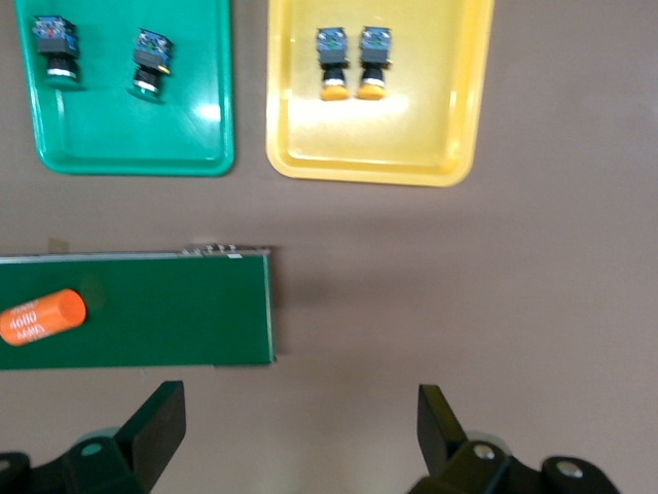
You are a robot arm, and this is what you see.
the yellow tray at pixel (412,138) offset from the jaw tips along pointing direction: 392 mm
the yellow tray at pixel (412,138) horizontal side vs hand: Right
